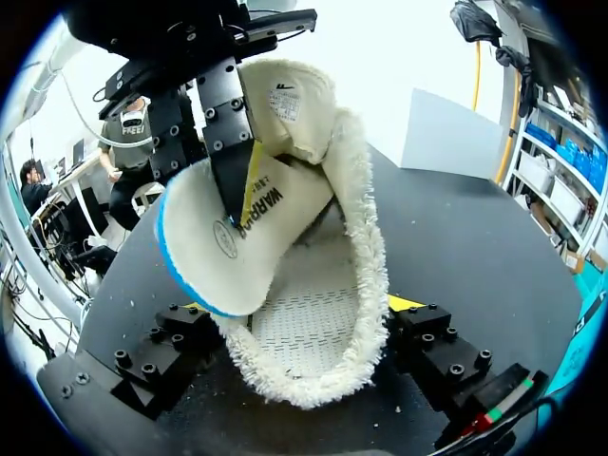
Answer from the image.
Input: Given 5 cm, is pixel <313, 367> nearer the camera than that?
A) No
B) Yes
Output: A
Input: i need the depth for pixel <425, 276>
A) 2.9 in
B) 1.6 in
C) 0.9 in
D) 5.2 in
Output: D
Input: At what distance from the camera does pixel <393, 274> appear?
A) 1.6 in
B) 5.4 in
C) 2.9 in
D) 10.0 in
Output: B
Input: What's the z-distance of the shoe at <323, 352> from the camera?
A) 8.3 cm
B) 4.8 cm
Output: A
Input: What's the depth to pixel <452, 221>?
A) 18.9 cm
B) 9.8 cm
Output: A
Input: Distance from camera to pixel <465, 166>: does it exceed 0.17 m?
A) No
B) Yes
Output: B
